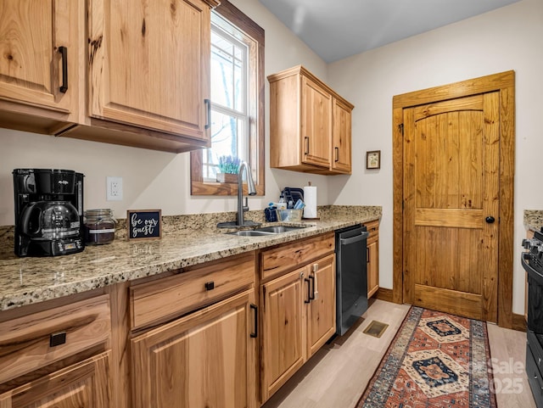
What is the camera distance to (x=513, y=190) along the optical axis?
2.38 m

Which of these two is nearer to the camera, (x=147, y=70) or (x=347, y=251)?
(x=147, y=70)

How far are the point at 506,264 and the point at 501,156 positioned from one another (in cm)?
96

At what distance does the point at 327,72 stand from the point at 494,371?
3290 mm

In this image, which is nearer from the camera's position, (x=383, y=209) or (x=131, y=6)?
(x=131, y=6)

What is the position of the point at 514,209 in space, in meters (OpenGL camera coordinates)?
(2.11, -0.05, -2.38)

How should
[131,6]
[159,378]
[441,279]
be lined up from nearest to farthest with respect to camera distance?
[159,378] < [131,6] < [441,279]

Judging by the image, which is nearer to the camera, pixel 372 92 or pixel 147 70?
pixel 147 70

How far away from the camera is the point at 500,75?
7.96 feet

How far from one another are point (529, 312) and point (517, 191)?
1178 millimetres

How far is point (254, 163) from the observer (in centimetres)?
235

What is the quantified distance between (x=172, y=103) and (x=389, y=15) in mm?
2342

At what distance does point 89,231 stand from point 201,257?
1.97ft

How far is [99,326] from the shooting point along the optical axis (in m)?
0.76

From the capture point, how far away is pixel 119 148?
4.66ft

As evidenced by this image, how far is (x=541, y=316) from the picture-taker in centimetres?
150

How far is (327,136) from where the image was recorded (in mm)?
2723

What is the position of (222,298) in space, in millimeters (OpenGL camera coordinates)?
(-206, -397, -1153)

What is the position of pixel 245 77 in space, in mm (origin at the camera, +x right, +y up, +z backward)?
(-223, 1089, -2355)

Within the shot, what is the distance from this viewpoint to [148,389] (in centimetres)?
89

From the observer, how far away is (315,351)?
5.89 feet

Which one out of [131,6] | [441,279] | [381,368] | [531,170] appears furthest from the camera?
[441,279]

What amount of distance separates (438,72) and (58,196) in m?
3.26
